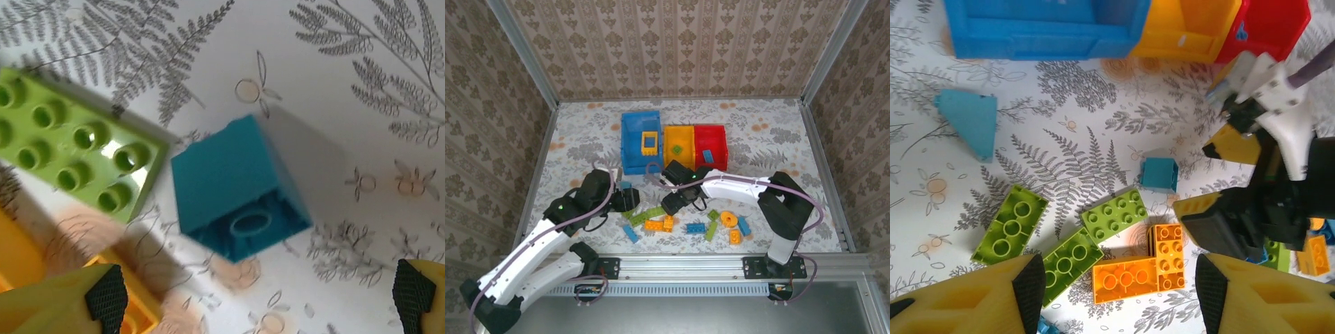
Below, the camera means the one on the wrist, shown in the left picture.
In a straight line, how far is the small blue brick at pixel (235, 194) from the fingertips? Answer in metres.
0.023
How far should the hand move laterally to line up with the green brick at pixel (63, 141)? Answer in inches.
2.7 to the left
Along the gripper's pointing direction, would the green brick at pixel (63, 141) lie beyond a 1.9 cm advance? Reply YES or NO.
YES
